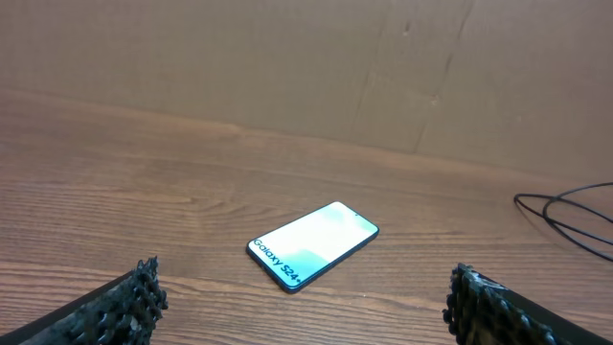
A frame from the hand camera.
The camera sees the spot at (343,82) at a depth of 58.5 cm.
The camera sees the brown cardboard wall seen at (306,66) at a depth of 56.8 cm.
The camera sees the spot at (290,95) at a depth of 59.0 cm.
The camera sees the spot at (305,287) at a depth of 30.4 cm.
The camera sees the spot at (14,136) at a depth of 42.4 cm.
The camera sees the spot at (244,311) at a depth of 26.9 cm.
